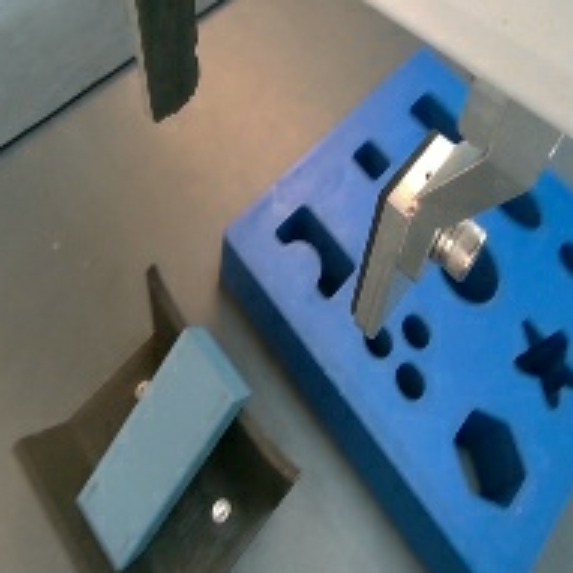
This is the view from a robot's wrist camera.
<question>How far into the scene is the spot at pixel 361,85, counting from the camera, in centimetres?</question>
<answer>45.1 centimetres</answer>
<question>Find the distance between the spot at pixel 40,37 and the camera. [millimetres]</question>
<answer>359 millimetres</answer>
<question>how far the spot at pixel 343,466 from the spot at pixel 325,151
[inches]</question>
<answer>6.6 inches</answer>
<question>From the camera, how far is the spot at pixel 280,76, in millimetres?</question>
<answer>438 millimetres</answer>
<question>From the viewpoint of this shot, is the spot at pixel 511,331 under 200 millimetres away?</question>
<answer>no</answer>
